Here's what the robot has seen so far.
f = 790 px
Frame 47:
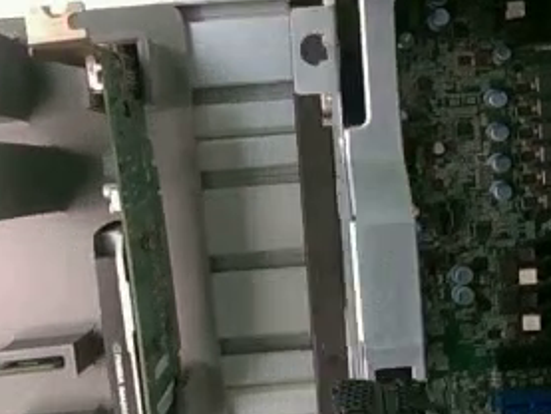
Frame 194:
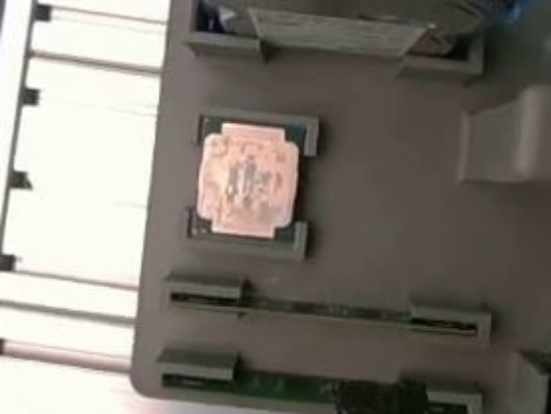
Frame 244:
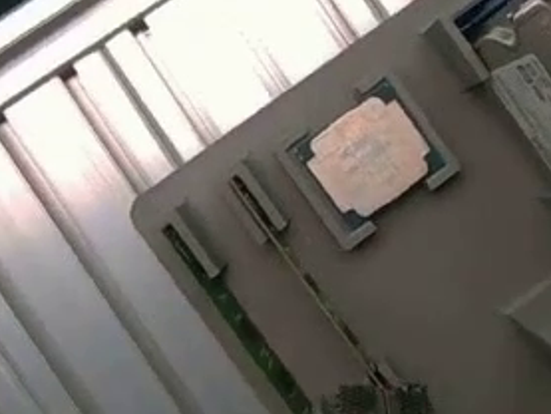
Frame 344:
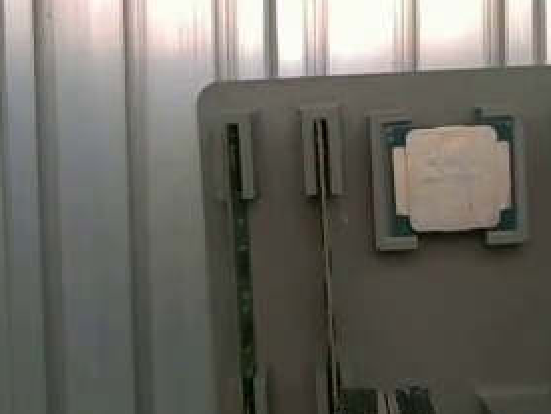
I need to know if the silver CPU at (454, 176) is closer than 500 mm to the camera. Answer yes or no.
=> yes
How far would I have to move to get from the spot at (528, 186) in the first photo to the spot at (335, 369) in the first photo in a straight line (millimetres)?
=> I get 120 mm.
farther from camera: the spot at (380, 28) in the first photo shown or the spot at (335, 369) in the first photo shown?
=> The spot at (335, 369) in the first photo shown lies farther out.
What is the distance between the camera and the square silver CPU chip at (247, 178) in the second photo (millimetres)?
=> About 351 mm.
